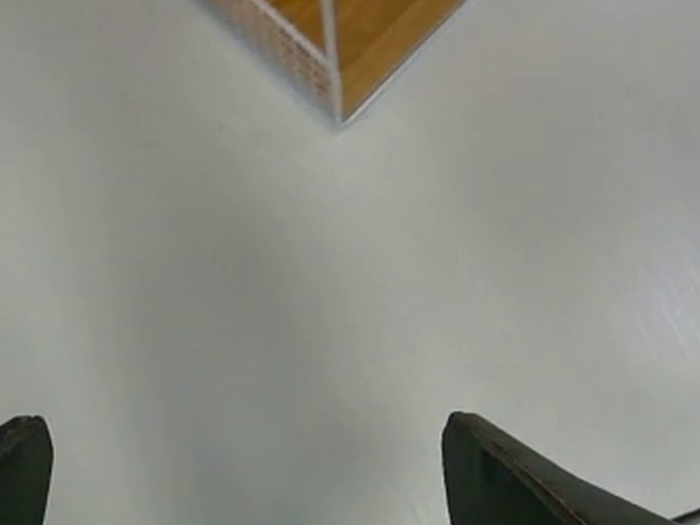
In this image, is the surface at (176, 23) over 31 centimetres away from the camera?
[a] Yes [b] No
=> [a]
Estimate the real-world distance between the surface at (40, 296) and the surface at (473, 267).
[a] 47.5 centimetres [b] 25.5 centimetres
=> [b]
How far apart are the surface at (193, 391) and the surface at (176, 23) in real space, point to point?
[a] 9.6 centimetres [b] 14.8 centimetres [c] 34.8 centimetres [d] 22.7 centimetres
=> [d]
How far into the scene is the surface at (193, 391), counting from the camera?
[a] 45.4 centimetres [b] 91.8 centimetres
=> [a]
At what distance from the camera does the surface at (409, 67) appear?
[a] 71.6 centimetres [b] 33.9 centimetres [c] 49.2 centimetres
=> [c]
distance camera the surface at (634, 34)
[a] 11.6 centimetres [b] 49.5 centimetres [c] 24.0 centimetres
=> [b]
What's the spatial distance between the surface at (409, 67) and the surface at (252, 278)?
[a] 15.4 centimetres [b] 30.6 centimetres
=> [a]
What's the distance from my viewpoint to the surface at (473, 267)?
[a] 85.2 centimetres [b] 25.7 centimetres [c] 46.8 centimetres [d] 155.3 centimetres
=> [c]
